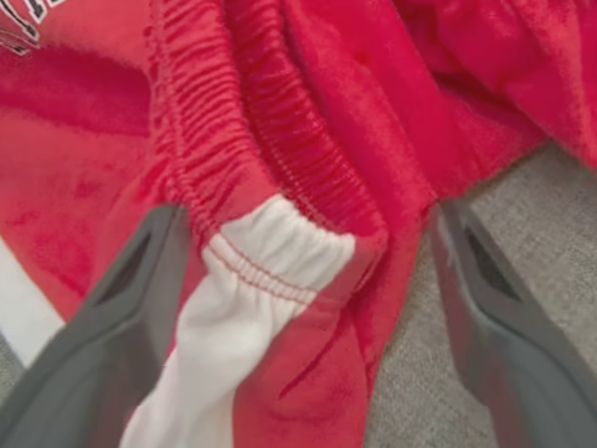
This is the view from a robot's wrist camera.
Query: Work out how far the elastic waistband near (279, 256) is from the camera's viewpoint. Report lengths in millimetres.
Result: It's roughly 107 millimetres from the lens.
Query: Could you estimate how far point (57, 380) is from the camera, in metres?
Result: About 0.076 metres from the camera.
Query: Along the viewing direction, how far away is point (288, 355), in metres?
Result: Point (288, 355) sits about 0.116 metres away.
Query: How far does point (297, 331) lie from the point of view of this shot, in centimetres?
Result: About 11.4 centimetres from the camera.
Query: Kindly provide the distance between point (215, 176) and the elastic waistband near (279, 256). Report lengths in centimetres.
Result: roughly 1.9 centimetres
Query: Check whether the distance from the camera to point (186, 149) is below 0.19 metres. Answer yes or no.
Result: yes
